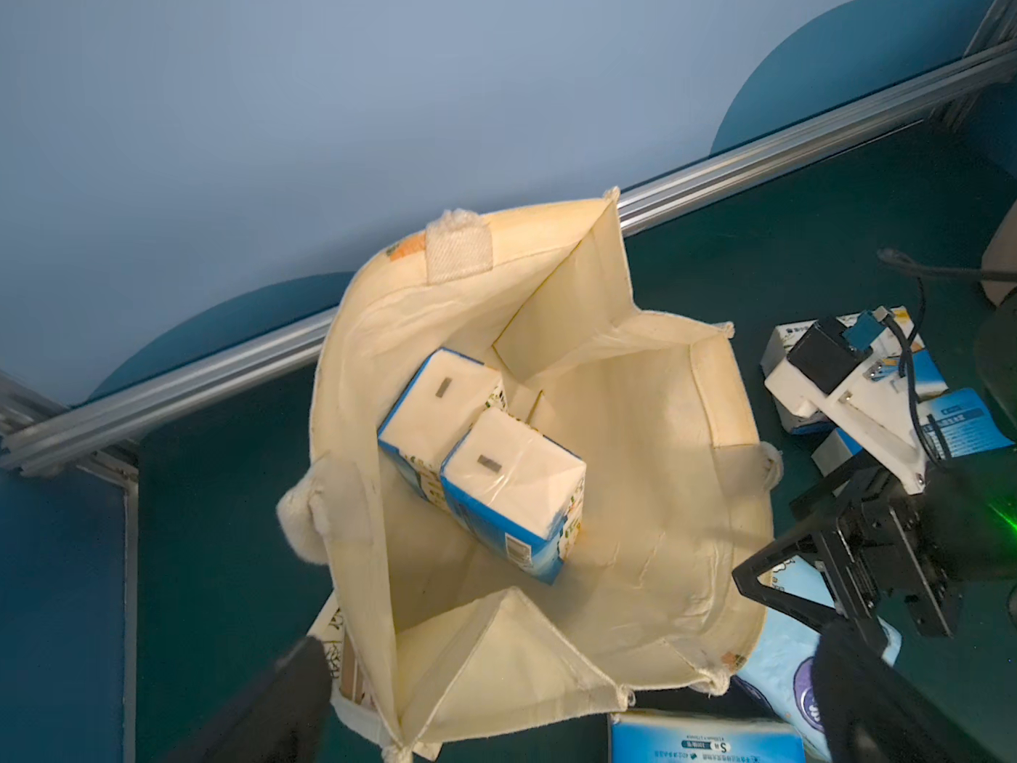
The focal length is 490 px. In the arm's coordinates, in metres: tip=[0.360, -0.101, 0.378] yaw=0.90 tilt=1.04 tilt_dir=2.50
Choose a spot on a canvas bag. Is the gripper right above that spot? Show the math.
Canvas bag: at (631, 495)
Going straight down, the gripper lands at: (584, 660)
Error right in the picture: about 0.039 m
Error up in the picture: about 0.119 m
Picture right, in the arm's axes = (cos(yaw), sin(yaw)) = (cos(0.90), sin(0.90)) = (0.622, 0.783)
Picture up, in the arm's axes = (-sin(yaw), cos(yaw)) = (-0.783, 0.622)
Move = error right * picture right + error up * picture up = 0.039 * (0.622, 0.783) + 0.119 * (-0.783, 0.622) = (-0.069, 0.105) m
Goal = tip + move = (0.360, -0.101) + (-0.069, 0.105) = (0.291, 0.004) m
Distance to move = sqrt((-0.069)^2 + 0.105^2) = 0.126 m
Lined up (within 0.02 m)? 0.126 >= 0.02, so no
